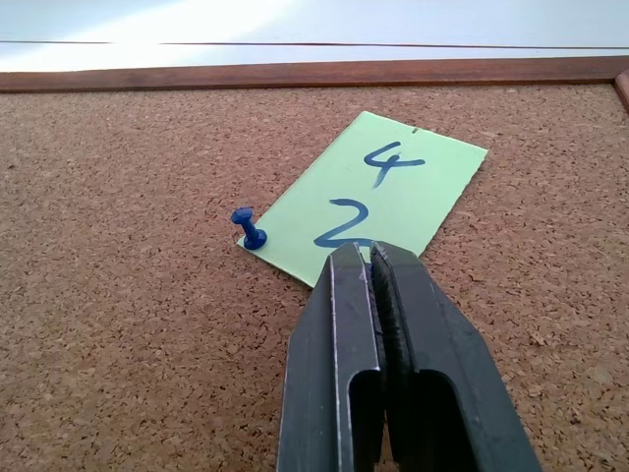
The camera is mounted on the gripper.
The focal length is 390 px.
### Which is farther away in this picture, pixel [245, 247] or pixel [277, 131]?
Pixel [277, 131].

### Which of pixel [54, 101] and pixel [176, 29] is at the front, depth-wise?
Pixel [54, 101].

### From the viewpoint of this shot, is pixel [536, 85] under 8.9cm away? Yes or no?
No.

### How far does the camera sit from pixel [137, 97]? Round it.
Approx. 19cm.

